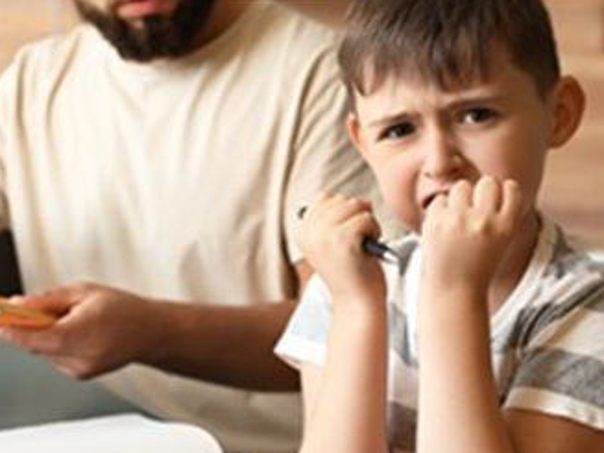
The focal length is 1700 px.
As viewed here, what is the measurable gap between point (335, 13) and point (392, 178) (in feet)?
11.5

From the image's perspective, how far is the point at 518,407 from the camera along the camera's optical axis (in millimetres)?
1348

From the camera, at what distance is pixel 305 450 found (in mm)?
1378

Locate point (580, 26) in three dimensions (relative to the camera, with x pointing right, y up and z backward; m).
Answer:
(0.80, 0.57, -4.83)

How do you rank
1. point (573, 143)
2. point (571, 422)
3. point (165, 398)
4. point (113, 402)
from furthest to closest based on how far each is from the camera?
point (573, 143) → point (165, 398) → point (113, 402) → point (571, 422)

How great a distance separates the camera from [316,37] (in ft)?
6.97

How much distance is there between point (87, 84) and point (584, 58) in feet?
9.42

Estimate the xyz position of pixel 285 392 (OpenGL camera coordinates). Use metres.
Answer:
(-0.02, -0.20, -2.02)

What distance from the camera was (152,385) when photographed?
82.1 inches

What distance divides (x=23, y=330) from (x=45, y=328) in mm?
22

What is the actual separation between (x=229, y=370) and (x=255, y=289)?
0.67ft

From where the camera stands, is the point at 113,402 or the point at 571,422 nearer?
the point at 571,422

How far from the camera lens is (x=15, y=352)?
71.9 inches

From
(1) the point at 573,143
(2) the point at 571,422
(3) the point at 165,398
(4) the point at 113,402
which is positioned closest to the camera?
(2) the point at 571,422

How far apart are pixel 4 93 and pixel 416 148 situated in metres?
0.96

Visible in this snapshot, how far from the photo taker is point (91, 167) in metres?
2.16

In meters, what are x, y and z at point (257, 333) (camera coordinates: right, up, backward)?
(-0.05, -0.12, -1.91)

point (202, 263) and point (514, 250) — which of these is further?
point (202, 263)

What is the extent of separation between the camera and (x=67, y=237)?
217 centimetres

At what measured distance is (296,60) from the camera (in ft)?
6.92

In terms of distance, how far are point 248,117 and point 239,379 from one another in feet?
1.15

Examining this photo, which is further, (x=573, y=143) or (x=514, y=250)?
(x=573, y=143)

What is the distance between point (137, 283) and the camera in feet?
7.00
